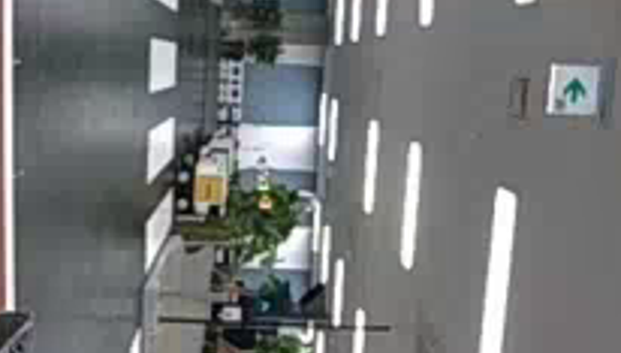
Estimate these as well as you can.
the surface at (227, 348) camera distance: 13.90 m
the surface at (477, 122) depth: 4.80 m
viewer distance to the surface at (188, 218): 8.96 m
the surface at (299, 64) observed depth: 14.46 m
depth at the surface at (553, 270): 3.53 m
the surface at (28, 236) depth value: 3.21 m
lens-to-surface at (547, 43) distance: 3.67 m
